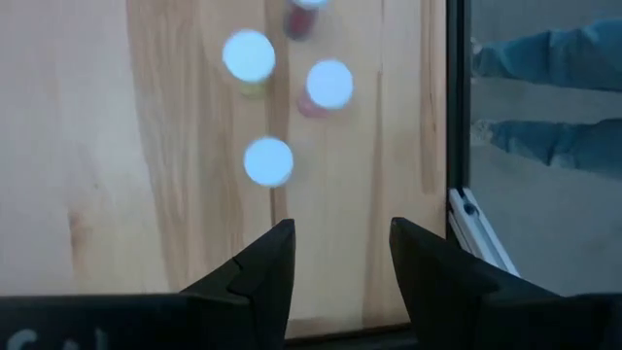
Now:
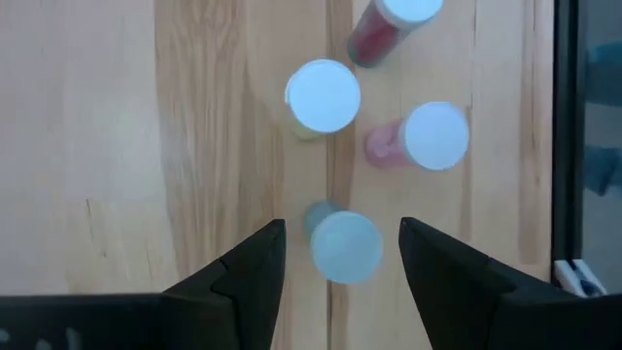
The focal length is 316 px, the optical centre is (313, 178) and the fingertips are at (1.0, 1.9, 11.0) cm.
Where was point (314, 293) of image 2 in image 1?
[260, 203]
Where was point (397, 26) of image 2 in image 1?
[303, 7]
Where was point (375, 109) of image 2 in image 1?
[303, 74]
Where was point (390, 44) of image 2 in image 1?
[310, 20]
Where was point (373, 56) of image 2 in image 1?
[299, 31]
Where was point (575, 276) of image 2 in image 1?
[462, 201]
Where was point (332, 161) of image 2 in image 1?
[271, 111]
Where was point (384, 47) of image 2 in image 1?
[306, 22]
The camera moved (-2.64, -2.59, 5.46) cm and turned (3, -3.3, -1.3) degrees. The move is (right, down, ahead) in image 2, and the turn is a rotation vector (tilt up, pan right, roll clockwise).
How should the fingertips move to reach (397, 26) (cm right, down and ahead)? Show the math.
Match in image 1: (303, 7)
Lens distortion: small
Corrected for the turn = (303, 7) rotated by (-3, 3.3, 1.3) degrees = (325, 28)
Parallax in x = 325 - 397 = -72 px
Pixels from centre = 325 - 313 = 12 px
Depth = (focal length * move right - pixels from centre * move ahead) / parallax = (316 * (-2.64) - 12 * 5.46) / (-72) = (-834.24 - 65.52) / (-72) = -899.76 / (-72) = 12.5 cm
Right of the camera = (x - centre x) * depth / focal length = (397 - 313) * 12.5 / 316 = 3.3 cm
Down from the camera = (y - centre y) * depth / focal length = (26 - 178) * 12.5 / 316 = -6.0 cm
From the fingertips = (right, down, depth) - fingertips = (3.3, -6.0, 12.5) - (1.0, 1.9, 11.0) = (2.3, -7.9, 1.5) cm
Would the fingertips close on that exact spot? no
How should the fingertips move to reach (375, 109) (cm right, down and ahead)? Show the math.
Match in image 1: (303, 74)
Lens distortion: small
Corrected for the turn = (303, 74) rotated by (-3, 3.3, 1.3) degrees = (323, 92)
Parallax in x = 323 - 375 = -52 px
Pixels from centre = 323 - 313 = 10 px
Depth = (focal length * move right - pixels from centre * move ahead) / parallax = (316 * (-2.64) - 10 * 5.46) / (-52) = (-834.24 - 54.6) / (-52) = -888.84 / (-52) = 17.1 cm
Right of the camera = (x - centre x) * depth / focal length = (375 - 313) * 17.1 / 316 = 3.4 cm
Down from the camera = (y - centre y) * depth / focal length = (109 - 178) * 17.1 / 316 = -3.7 cm
From the fingertips = (right, down, depth) - fingertips = (3.4, -3.7, 17.1) - (1.0, 1.9, 11.0) = (2.4, -5.6, 6.1) cm
Would the fingertips close on that exact spot? no
